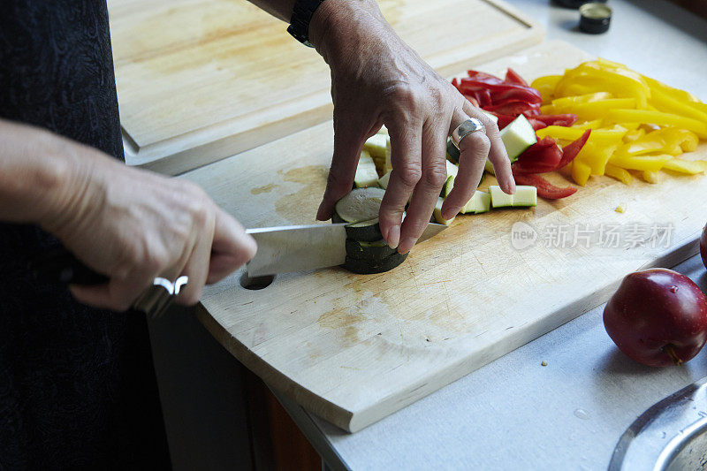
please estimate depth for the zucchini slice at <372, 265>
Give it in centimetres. 69.5 centimetres
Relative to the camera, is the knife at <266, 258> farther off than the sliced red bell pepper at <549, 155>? No
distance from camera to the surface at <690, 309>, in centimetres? 62.1 centimetres
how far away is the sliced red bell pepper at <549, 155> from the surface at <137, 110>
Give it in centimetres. 35.6 centimetres
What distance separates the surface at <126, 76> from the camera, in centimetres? 88.8 centimetres
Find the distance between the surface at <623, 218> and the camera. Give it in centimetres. 74.3 centimetres
